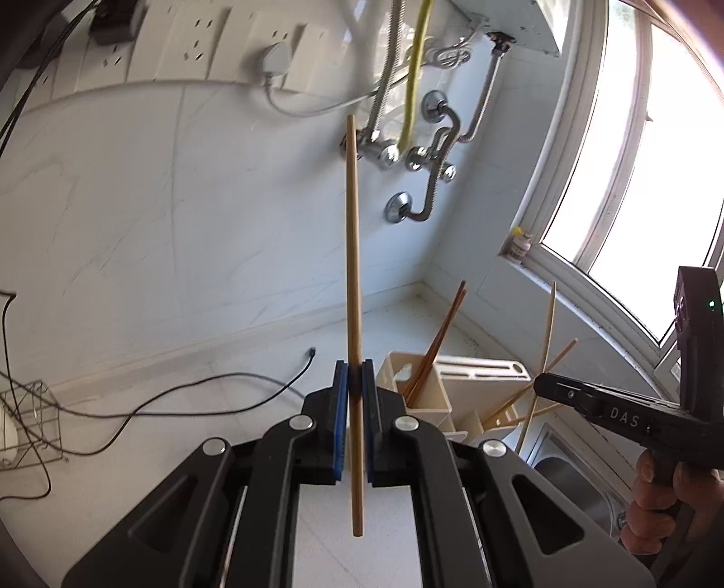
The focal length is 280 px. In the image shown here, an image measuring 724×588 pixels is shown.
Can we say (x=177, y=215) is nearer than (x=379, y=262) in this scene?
Yes

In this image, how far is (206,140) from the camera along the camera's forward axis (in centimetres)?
22.2

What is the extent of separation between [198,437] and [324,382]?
21.8cm

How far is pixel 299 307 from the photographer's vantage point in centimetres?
49.1

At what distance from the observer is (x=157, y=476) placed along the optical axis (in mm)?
230

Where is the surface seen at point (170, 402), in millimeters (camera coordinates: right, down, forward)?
(-274, 144, 321)

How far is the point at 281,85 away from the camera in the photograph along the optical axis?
0.728ft

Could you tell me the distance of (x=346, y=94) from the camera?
28.0 centimetres

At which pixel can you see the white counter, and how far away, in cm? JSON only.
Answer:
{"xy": [190, 407], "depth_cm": 32.7}

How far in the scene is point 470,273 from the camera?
63.8 centimetres

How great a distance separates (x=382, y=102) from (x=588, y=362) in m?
0.635

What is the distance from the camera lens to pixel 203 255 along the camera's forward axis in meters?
0.306

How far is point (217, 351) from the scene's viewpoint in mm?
403

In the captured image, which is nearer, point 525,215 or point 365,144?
point 365,144

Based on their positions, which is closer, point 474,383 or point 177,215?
point 177,215

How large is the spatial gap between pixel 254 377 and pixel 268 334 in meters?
0.085

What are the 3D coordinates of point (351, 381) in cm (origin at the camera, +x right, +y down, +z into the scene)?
(-0.3, 3.3, 11.6)

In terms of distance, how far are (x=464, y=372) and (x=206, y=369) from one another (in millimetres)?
376
